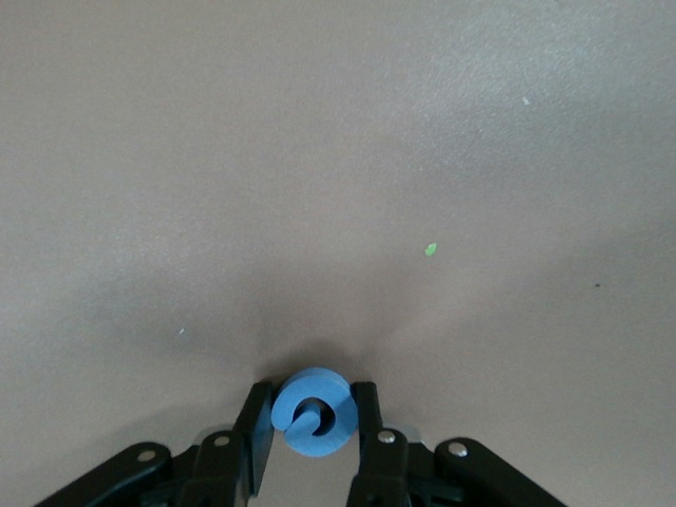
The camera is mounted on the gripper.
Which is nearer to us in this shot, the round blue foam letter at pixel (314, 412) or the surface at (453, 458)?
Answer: The surface at (453, 458).
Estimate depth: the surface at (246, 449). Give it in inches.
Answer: Approximately 4.8 inches.
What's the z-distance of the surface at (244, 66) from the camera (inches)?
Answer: Approximately 5.7 inches.
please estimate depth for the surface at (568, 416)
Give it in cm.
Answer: Approximately 15.6 centimetres.
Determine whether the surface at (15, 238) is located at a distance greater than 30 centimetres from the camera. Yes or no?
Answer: No.
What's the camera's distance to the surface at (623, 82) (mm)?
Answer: Approximately 142 millimetres.
